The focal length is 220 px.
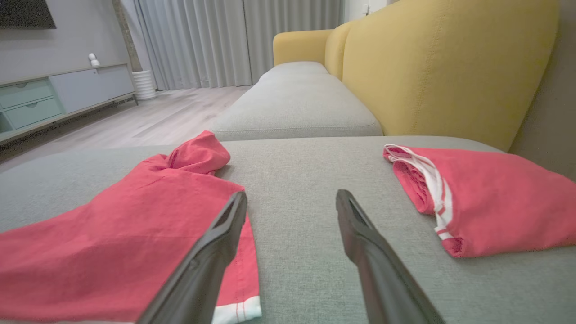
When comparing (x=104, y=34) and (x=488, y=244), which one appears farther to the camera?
(x=104, y=34)

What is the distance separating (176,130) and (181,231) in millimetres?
1886

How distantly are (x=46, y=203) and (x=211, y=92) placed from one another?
10.988ft

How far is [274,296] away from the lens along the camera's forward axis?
0.585 ft

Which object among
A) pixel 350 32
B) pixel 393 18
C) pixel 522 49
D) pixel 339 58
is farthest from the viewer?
pixel 339 58

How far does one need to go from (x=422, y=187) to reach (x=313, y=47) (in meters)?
2.81

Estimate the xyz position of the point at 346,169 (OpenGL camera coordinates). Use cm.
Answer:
(8.5, 1.6, -32.8)

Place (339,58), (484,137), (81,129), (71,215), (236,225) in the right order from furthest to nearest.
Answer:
(81,129) > (339,58) > (484,137) > (71,215) > (236,225)

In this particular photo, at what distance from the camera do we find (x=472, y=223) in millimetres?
200

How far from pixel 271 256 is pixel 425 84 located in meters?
0.56

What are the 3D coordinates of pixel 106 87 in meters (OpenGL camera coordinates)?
(-1.993, 1.011, -2.363)

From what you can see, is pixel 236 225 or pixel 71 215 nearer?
pixel 236 225

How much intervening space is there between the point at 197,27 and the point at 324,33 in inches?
80.45

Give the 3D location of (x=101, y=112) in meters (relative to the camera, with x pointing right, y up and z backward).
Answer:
(-2.294, 0.824, -2.641)

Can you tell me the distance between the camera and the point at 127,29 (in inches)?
111.16

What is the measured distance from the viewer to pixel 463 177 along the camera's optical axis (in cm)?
25.4

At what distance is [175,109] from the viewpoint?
98.10 inches

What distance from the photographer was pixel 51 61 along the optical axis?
6.617 feet

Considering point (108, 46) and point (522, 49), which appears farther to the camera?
point (108, 46)

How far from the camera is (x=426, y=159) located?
261 millimetres

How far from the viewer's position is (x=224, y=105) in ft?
8.13

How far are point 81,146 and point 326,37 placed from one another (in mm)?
2593

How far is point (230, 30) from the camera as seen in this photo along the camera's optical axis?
332.7 centimetres
